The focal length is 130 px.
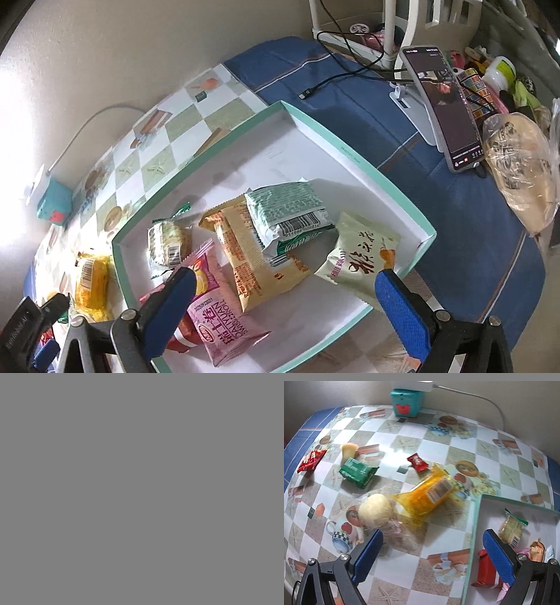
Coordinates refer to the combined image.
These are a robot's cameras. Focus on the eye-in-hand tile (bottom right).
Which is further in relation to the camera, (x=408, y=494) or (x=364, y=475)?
(x=364, y=475)

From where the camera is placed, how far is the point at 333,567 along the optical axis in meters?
0.057

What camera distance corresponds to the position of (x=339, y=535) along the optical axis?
0.202 metres

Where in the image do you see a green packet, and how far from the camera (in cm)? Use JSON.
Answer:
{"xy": [358, 472], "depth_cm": 22.8}

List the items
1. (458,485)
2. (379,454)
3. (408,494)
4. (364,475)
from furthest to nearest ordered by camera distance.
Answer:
1. (379,454)
2. (458,485)
3. (364,475)
4. (408,494)

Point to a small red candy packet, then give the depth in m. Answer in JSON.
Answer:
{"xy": [417, 463], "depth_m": 0.248}

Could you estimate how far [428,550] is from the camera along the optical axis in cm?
19.9

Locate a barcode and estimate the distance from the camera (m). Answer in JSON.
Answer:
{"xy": [441, 489], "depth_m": 0.201}

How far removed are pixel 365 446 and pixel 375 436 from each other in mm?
40

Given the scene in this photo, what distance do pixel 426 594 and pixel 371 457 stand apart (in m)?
0.295

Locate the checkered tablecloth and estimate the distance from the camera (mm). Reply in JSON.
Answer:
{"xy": [423, 451], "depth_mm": 279}

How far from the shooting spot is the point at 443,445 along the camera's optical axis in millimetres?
288

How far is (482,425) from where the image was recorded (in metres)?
0.323

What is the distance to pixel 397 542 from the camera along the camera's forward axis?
203 millimetres

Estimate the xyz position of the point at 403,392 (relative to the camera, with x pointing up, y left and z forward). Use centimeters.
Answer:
(25.7, 5.3, 25.6)

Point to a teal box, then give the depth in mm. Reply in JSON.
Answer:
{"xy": [406, 403], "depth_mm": 283}

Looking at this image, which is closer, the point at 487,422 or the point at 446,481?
the point at 446,481

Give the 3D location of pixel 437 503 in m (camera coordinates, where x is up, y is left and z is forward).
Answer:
(-0.017, -0.024, 0.202)

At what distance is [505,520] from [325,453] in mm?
480

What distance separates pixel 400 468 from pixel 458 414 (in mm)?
265

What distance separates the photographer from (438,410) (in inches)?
13.75

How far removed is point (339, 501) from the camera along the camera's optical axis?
0.228m
